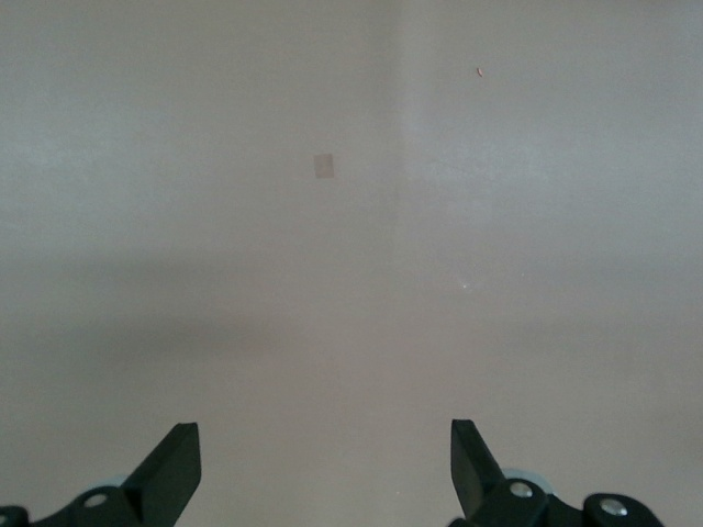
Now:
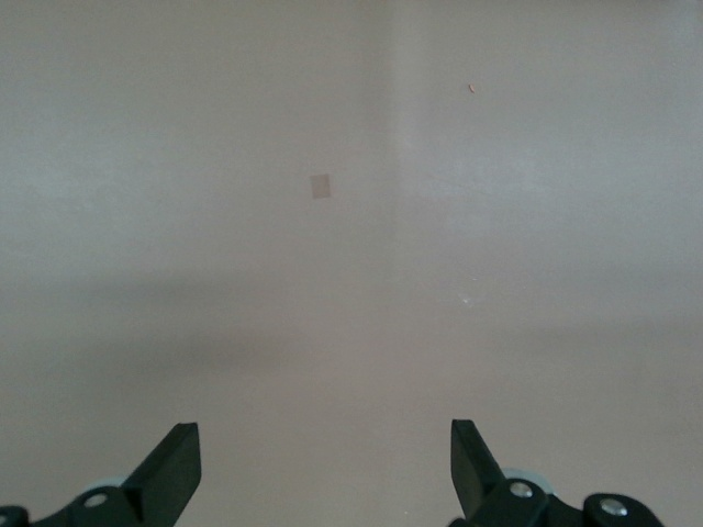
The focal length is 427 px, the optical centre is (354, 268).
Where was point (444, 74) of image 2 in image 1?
[453, 56]
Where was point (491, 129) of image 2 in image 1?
[498, 114]
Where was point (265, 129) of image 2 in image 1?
[269, 104]
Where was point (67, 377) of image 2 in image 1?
[60, 352]
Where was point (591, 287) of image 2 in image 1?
[588, 276]
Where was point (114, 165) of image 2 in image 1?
[112, 136]
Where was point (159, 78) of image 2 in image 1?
[161, 47]
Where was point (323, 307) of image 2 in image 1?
[323, 289]
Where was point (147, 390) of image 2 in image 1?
[142, 367]
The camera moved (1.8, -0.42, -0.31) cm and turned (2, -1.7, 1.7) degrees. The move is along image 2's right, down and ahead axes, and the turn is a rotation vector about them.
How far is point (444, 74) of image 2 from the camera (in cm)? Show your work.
Same point in image 1: (453, 56)
Lens distortion: small
Corrected for the turn = (453, 56) rotated by (-2, 1.7, -1.7) degrees = (459, 70)
Shift in x = 459 - 444 = 15 px
Pixels from centre = 459 - 354 = 105 px
Depth = (focal length * move right - pixels from centre * move ahead) / shift = (427 * 1.8 - 105 * (-0.31)) / 15 = (768.6 - (-32.55)) / 15 = 801.15 / 15 = 53.4 cm
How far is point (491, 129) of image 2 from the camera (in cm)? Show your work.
Same point in image 1: (498, 114)
Lens distortion: small
Corrected for the turn = (498, 114) rotated by (-2, 1.7, -1.7) degrees = (506, 125)
Shift in x = 506 - 491 = 15 px
Pixels from centre = 506 - 354 = 152 px
Depth = (focal length * move right - pixels from centre * move ahead) / shift = (427 * 1.8 - 152 * (-0.31)) / 15 = (768.6 - (-47.12)) / 15 = 815.72 / 15 = 54.4 cm
